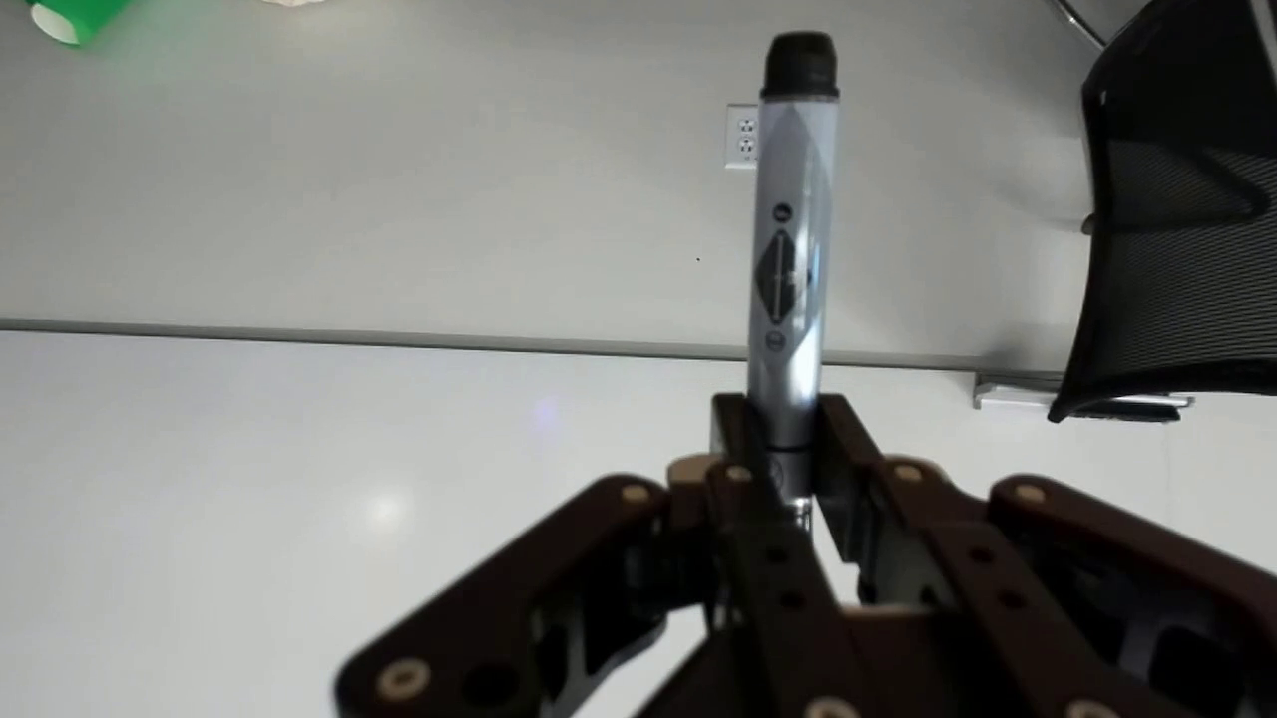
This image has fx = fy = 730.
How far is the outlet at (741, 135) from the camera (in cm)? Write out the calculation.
Actual size: about 11.0 cm
Edge pixels: (741, 105), (741, 169)
Size in pixels = 169 - 105 = 64 px
Depth = focal length * actual size / size in pixels = 730 * 11.0 / 64 = 125.5 cm
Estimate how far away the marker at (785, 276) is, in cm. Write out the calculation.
Actual size: about 1.5 cm
Edge pixels: (752, 275), (826, 279)
Size in pixels = sqrt((826 - 752)^2 + (279 - 275)^2) = 74 px
Depth = focal length * actual size / size in pixels = 730 * 1.5 / 74 = 14.8 cm
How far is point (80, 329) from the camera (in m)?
1.325
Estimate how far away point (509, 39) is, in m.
1.291
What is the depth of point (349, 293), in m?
1.296
